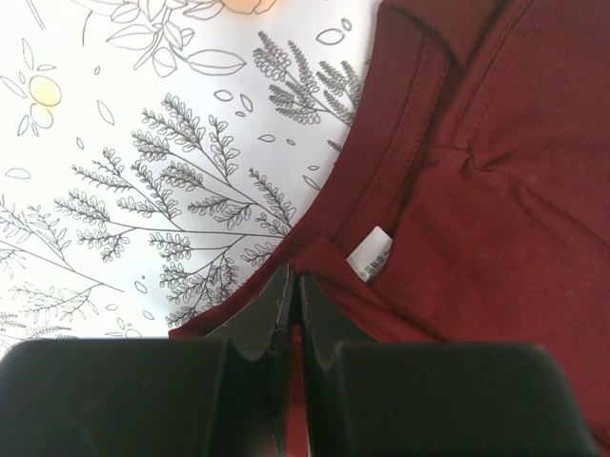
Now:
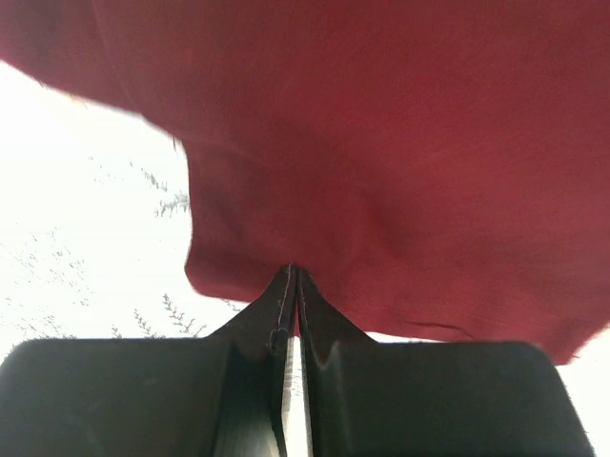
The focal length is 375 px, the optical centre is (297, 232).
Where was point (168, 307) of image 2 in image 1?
out of view
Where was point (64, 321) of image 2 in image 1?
out of view
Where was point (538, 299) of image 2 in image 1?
out of view
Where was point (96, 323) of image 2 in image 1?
out of view
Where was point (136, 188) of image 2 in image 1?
hidden
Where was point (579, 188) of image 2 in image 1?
out of view
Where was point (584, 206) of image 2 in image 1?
out of view
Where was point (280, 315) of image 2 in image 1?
on the gripper
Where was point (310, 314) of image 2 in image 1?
on the gripper
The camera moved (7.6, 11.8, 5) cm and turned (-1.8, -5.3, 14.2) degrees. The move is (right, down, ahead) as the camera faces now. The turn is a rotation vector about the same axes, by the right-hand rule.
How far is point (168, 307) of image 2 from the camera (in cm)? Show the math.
In image 1: out of view, so can't triangulate
Estimated depth ≈ 17.9 cm
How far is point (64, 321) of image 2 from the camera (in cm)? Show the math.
In image 1: out of view, so can't triangulate
Estimated depth ≈ 19.0 cm
